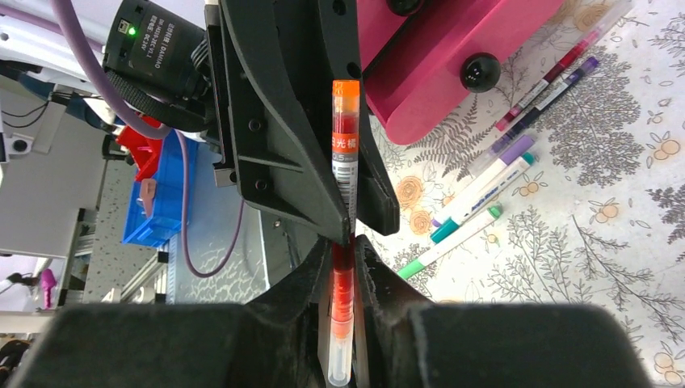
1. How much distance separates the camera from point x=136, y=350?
1.2 inches
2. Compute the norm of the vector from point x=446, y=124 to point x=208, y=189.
23.1 inches
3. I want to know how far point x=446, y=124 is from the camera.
15.7 inches
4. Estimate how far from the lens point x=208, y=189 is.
31.4 inches
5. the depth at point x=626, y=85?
11.2 inches
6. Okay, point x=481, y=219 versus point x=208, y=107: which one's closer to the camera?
point x=208, y=107
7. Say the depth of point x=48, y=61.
11.2 inches
